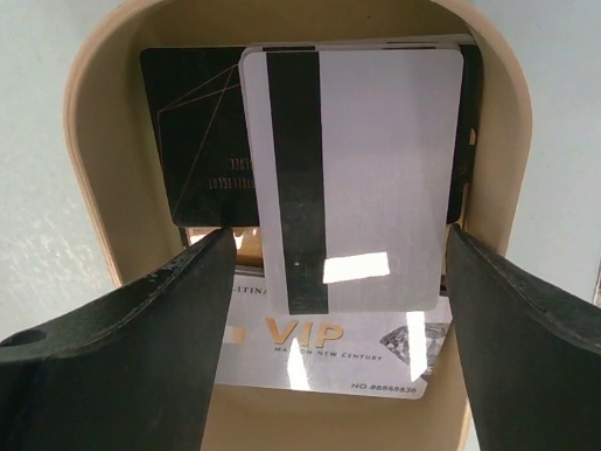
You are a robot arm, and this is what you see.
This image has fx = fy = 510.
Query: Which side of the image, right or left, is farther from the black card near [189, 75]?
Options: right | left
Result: right
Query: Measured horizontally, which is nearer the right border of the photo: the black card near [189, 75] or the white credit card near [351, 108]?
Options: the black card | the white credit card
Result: the white credit card
